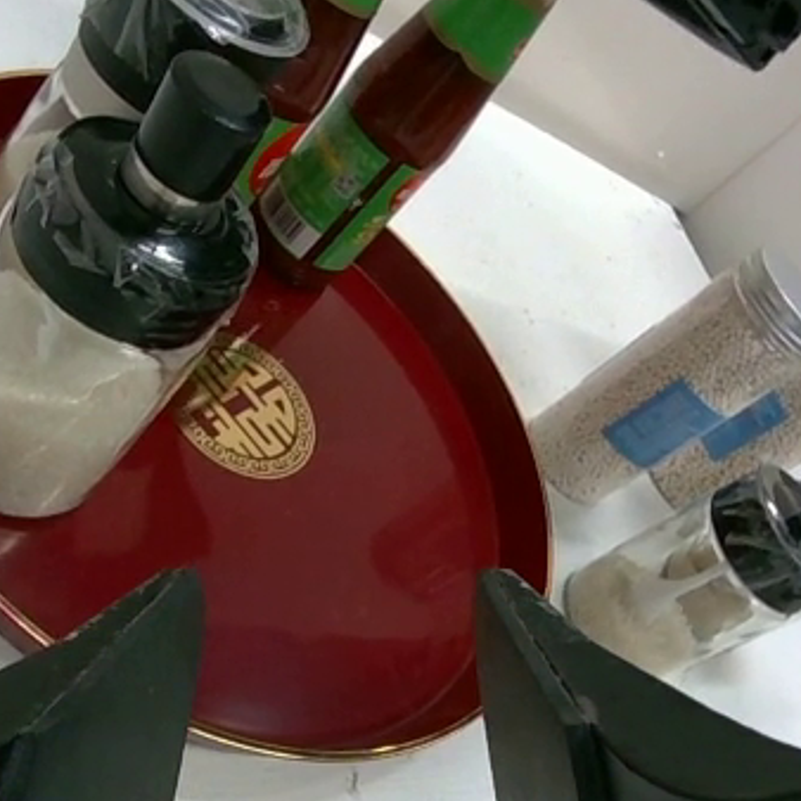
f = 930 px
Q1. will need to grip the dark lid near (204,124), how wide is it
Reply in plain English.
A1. In reality, the dark lid near (204,124) is 2.4 cm wide.

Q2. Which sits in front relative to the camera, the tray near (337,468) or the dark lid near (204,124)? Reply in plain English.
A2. Comparing the tray near (337,468) and the dark lid near (204,124), the smaller distance from the camera belongs to the dark lid.

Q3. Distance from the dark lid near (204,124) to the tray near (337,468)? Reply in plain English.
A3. The tray near (337,468) and the dark lid near (204,124) sit about 20.1 cm from each other.

